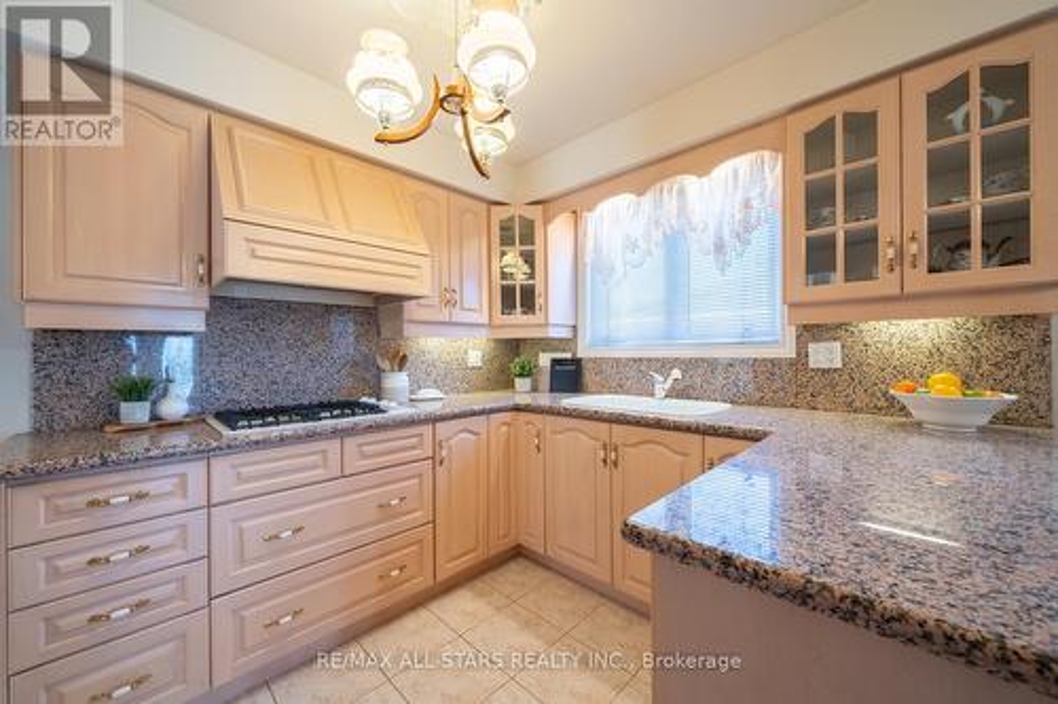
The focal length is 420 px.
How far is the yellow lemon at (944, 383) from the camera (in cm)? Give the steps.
Endpoints: (926, 383), (962, 383)
True size ≈ 11.8 cm
Size in the image = 962 - 926 = 36 px
Depth = focal length × true size / size in the image = 420 × 11.8 / 36 = 137.7 cm
